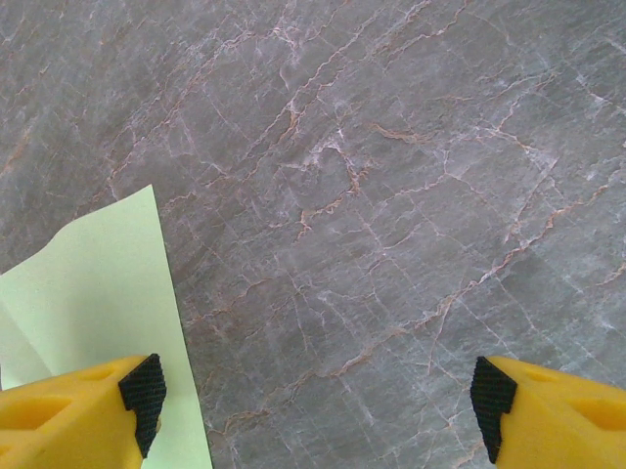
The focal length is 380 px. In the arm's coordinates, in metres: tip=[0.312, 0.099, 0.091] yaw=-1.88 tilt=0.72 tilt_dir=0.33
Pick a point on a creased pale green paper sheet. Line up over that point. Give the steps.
Creased pale green paper sheet: at (90, 302)
Going straight down, the gripper lands at: (402, 331)
Error right in the image ≈ -0.205 m
Error up in the image ≈ 0.006 m
Image right, in the arm's axes = (cos(yaw), sin(yaw)) = (cos(-1.88), sin(-1.88)) = (-0.304, -0.953)
Image up, in the arm's axes = (-sin(yaw), cos(yaw)) = (0.953, -0.304)
Move = error right · image right + error up · image up = -0.205 · (-0.304, -0.953) + 0.006 · (0.953, -0.304) = (0.068, 0.194) m
New position = tip + move = (0.312, 0.099) + (0.068, 0.194) = (0.380, 0.293) m
Distance to move = √(0.068² + 0.194²) = 0.206 m
Lined up before the move (within 0.02 m)? 0.206 ≥ 0.02, so no
